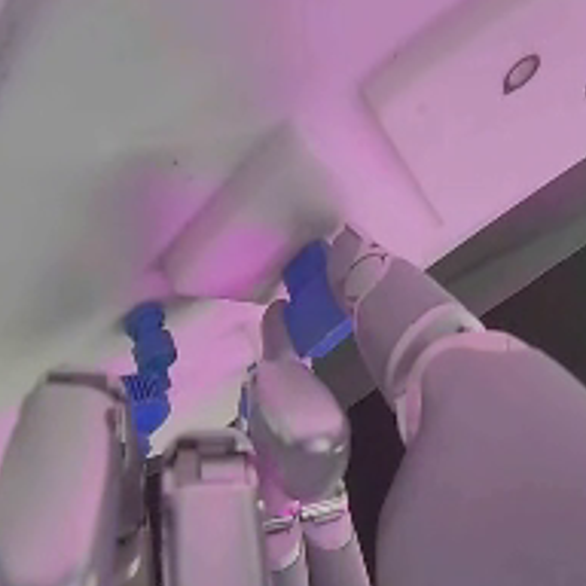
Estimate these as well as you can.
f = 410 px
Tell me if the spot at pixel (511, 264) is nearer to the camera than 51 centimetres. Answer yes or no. Yes.
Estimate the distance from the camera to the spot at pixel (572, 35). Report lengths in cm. 9.3 centimetres.
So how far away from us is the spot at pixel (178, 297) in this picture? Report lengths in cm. 14.0 centimetres.
